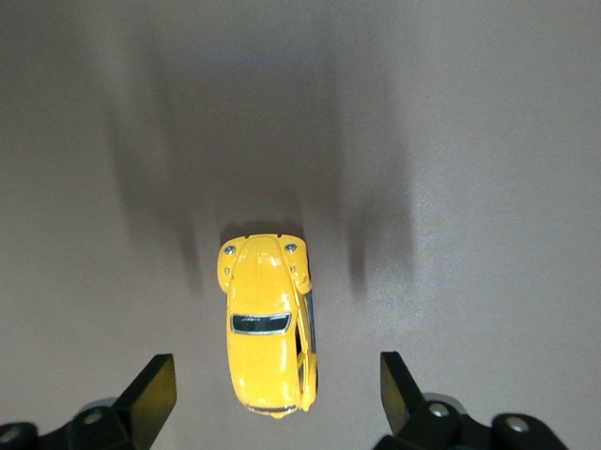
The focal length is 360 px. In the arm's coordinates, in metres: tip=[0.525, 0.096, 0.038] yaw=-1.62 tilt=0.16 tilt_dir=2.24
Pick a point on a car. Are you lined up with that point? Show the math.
Car: at (270, 324)
Spot straight below the gripper: (279, 358)
Offset right in the image ≈ -0.004 m
Offset up in the image ≈ 0.016 m
Image right, in the arm's axes = (cos(yaw), sin(yaw)) = (cos(-1.62), sin(-1.62)) = (-0.049, -0.999)
Image up, in the arm's axes = (-sin(yaw), cos(yaw)) = (0.999, -0.049)
Move = offset right × image right + offset up × image up = -0.004 × (-0.049, -0.999) + 0.016 × (0.999, -0.049) = (0.016, 0.003) m
New position = tip + move = (0.525, 0.096) + (0.016, 0.003) = (0.541, 0.099) m
Length of the move = √(0.016² + 0.003²) = 0.016 m
Lined up (within 0.02 m)? 0.016 < 0.02, so yes
